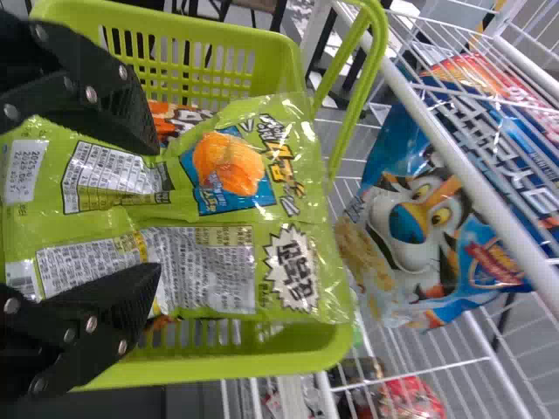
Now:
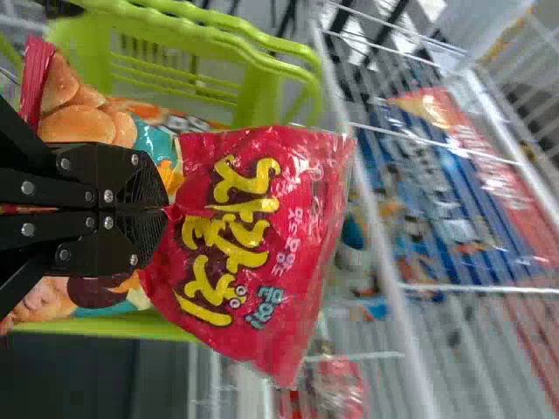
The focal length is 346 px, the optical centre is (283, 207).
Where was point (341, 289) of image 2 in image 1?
[399, 292]
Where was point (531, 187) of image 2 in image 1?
out of view
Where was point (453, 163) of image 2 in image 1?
[516, 127]
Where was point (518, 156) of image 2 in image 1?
out of view
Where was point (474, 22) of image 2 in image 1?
[456, 18]
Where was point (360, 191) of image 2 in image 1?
[447, 153]
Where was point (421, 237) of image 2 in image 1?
hidden
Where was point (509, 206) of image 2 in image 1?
out of view
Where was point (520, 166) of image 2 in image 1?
out of view
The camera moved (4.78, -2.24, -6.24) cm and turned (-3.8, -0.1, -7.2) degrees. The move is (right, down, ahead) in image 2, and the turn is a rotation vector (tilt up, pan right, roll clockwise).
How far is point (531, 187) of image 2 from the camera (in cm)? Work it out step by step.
Match in image 1: out of view, so can't triangulate
Estimated depth ≈ 39.5 cm
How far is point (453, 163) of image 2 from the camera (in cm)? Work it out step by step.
Match in image 1: (516, 127)
Lens distortion: small
Without the rotation = (516, 127) rotated by (3.8, 0.1, 7.2) degrees = (530, 133)
Disparity in x = 530 − 453 = 77 px
Pixels from centre = 530 − 283 = 247 px
Depth = (focal length × move right − pixels from centre × move ahead) / disparity = (346 × 4.78 − 247 × (-6.24)) / 77 = (1653.88 − (-1541.28)) / 77 = 3195.16 / 77 = 41.5 cm
